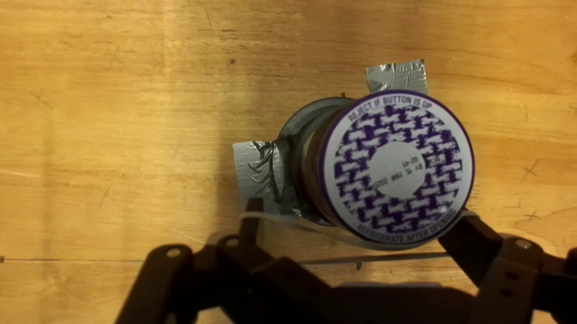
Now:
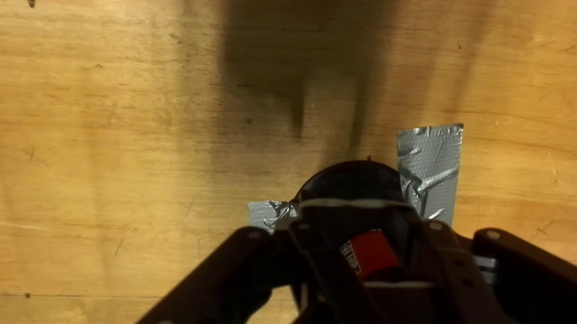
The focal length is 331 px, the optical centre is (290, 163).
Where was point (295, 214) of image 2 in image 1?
[278, 156]
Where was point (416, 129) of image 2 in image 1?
[382, 66]
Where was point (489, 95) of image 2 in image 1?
[440, 34]
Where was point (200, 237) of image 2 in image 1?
[186, 184]
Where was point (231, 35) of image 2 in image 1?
out of view
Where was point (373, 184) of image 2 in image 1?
hidden
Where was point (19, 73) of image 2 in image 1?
[43, 24]
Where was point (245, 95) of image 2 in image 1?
[229, 38]
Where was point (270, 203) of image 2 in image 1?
[254, 144]
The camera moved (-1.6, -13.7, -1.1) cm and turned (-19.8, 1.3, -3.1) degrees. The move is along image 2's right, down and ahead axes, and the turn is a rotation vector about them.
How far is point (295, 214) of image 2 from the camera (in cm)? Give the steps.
In image 1: (278, 156)
Lens distortion: small
Corrected for the turn = (278, 156) rotated by (19.8, -1.3, 3.1) degrees = (273, 35)
Parallax in y = 35 - 214 = -179 px
Pixels from centre = 35 - 163 = -128 px
Depth = (focal length · move down - pixels from centre · move ahead) / parallax = (331 · (-13.7) - (-128) · (-1.1)) / (-179) = (-4534.7 - 140.8) / (-179) = -4675.5 / (-179) = 26.1 cm
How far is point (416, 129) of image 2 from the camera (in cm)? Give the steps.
In image 1: (382, 66)
Lens distortion: small
Corrected for the turn = (382, 66) rotated by (19.8, -1.3, 3.1) degrees = (399, -71)
Parallax in y = -71 - 129 = -200 px
Pixels from centre = -71 - 163 = -234 px
Depth = (focal length · move down - pixels from centre · move ahead) / parallax = (331 · (-13.7) - (-234) · (-1.1)) / (-200) = (-4534.7 - 257.4) / (-200) = -4792.1 / (-200) = 24.0 cm
